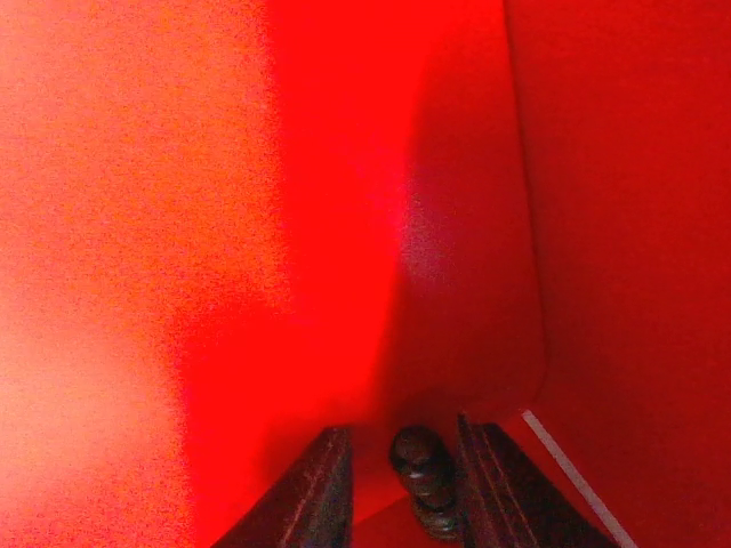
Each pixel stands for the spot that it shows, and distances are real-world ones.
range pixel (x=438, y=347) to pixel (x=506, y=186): 3.2 cm
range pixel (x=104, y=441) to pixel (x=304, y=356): 3.2 cm
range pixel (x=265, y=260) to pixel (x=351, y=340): 2.1 cm
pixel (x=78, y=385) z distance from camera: 7.0 cm
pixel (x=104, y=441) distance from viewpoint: 7.6 cm
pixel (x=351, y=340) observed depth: 8.3 cm
